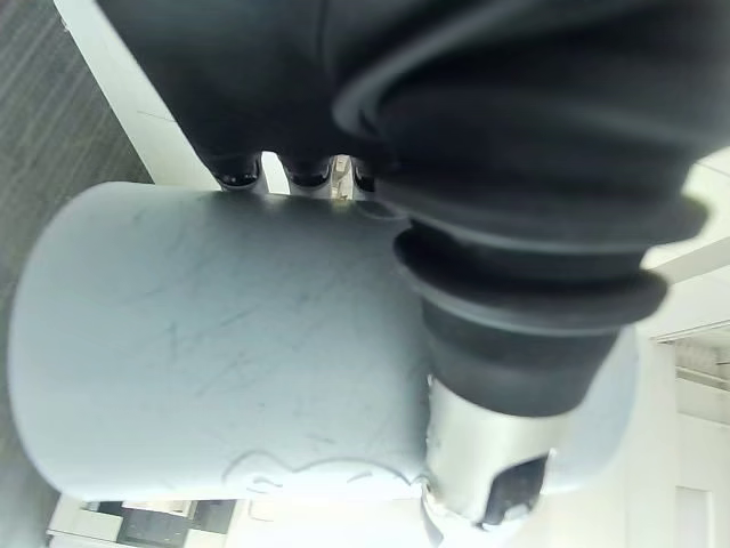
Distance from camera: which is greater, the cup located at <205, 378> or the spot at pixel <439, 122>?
The cup located at <205, 378>.
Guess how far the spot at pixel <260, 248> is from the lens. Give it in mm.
83 millimeters.
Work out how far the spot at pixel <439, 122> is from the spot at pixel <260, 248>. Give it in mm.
53 millimeters.
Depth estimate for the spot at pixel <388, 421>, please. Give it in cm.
8.1 centimeters.
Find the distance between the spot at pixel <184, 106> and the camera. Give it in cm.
6.3 centimeters.
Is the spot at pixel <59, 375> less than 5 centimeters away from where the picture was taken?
No.
